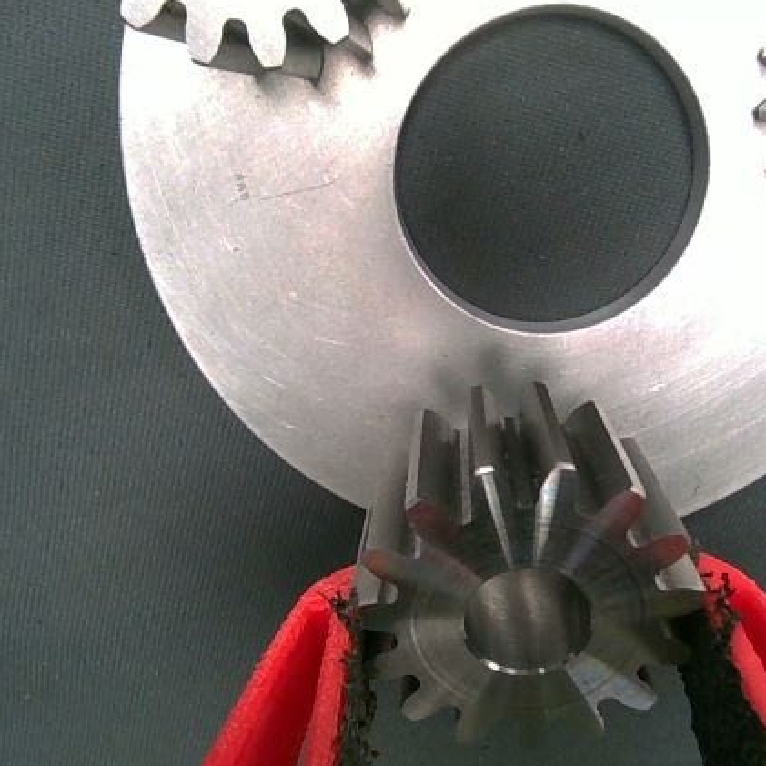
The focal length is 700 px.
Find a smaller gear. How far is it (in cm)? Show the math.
Location: (528, 570)
Edges: (359, 574), (687, 547)
Apparent size = sqrt((687 - 359)^2 + (574 - 547)^2) = 329 px
True size ≈ 3.8 cm
Depth = focal length * true size / apparent size = 700 * 3.8 / 329 = 8.1 cm
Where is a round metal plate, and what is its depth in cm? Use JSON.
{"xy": [297, 293], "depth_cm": 11.7}
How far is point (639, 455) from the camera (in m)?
0.093
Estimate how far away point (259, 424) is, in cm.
12.6
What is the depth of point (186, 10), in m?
0.080
